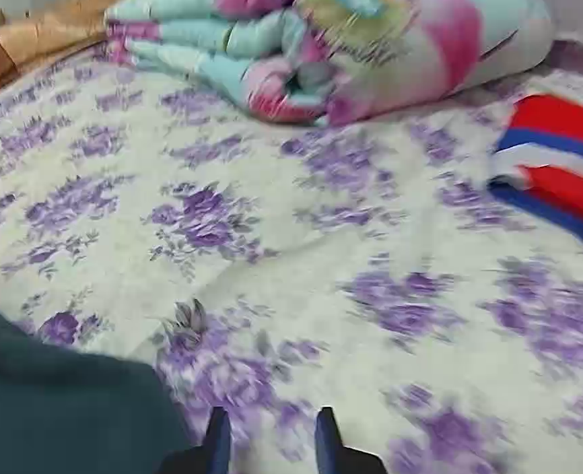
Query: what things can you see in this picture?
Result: flowered sheet, folded quilt, striped cloth, dark green fabric, brownish fabric, gripper fingers
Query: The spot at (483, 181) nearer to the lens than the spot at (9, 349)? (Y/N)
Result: N
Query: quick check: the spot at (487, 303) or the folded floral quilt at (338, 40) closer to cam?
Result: The spot at (487, 303)
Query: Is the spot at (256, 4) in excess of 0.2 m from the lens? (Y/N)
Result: Y
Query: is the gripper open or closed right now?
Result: it's open, with a gap between its two dark fingers.
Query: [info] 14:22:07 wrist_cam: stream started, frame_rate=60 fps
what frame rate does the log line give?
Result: the log gives a frame rate of 60 fps.
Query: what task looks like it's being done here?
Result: it looks like tidying or folding fabric items on a bed, though the exact task isn't clear.
